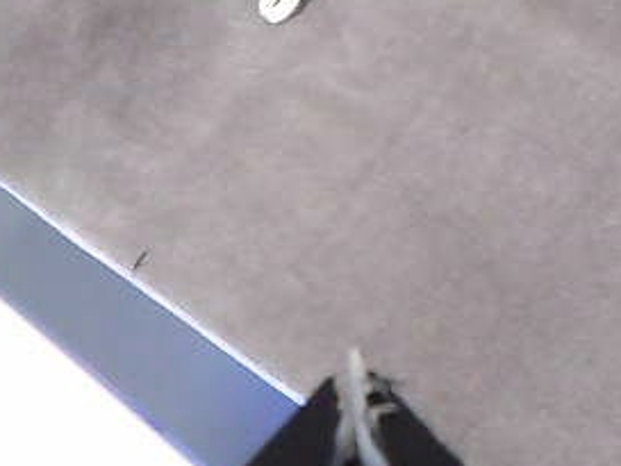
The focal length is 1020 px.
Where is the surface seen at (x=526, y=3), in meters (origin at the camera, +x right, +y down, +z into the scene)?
(0.086, -0.092, 0.405)

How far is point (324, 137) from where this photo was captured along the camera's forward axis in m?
0.42

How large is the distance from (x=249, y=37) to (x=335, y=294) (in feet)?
0.47

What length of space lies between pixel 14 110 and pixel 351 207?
20.6 cm

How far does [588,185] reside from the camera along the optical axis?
14.19 inches

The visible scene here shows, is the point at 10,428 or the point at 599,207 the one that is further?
the point at 10,428

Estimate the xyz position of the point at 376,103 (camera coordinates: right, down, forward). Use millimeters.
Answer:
(27, -53, 418)

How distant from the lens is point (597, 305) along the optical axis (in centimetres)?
34.1

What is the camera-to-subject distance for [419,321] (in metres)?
0.37

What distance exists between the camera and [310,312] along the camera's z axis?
39.2cm

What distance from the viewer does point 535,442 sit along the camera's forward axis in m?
0.33

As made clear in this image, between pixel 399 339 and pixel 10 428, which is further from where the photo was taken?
pixel 10 428

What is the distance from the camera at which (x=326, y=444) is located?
0.359ft

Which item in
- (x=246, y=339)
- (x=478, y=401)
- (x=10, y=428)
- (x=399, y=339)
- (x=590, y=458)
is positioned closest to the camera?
(x=590, y=458)

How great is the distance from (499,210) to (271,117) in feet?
0.39

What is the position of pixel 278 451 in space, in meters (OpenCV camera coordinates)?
(-0.003, 0.023, 0.107)

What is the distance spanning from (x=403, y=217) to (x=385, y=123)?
1.74 inches

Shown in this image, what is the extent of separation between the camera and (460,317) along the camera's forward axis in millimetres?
363

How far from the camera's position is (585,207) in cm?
35.8

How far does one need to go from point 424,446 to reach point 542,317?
24.9 cm

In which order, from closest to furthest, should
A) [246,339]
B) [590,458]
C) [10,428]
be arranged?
[590,458]
[246,339]
[10,428]

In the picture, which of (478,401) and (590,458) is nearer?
(590,458)

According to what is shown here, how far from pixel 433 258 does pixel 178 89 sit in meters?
0.16
